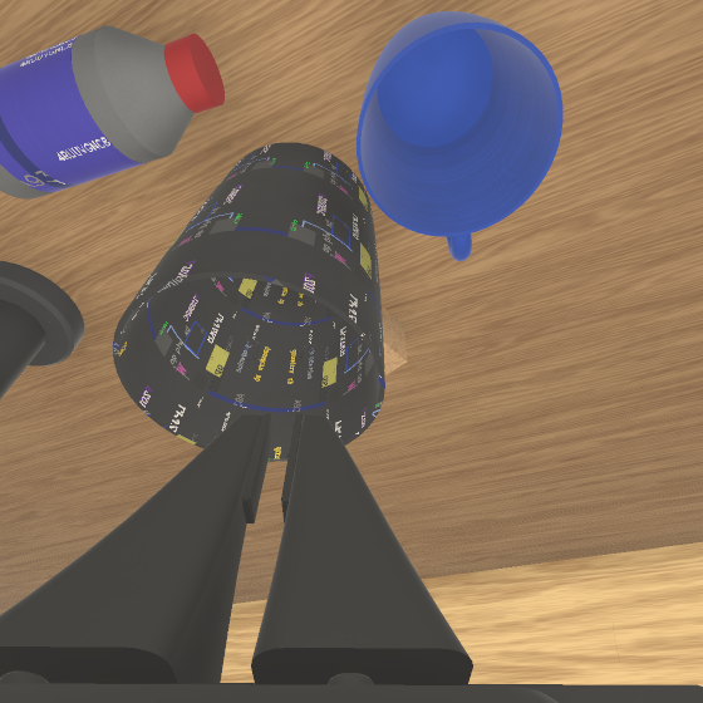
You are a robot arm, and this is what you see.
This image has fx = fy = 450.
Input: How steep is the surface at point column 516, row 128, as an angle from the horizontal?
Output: 86 deg
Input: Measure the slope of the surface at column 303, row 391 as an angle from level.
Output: 88 deg
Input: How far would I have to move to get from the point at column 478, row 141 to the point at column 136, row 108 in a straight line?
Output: 168mm
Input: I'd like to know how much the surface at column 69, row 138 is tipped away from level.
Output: 8 deg
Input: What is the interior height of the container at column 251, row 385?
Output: 143mm
